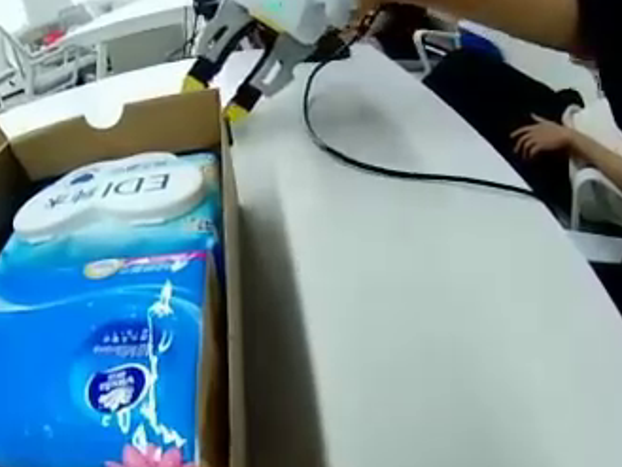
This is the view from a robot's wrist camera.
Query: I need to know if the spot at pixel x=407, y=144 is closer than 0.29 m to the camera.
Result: no
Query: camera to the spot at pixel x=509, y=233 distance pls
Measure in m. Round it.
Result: around 0.28 m
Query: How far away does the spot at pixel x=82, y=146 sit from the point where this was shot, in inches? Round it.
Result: around 9 in
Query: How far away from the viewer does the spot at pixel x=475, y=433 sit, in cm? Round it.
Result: around 16 cm
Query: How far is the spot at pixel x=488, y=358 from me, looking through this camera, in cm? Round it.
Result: around 19 cm
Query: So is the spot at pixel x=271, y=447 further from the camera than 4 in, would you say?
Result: yes
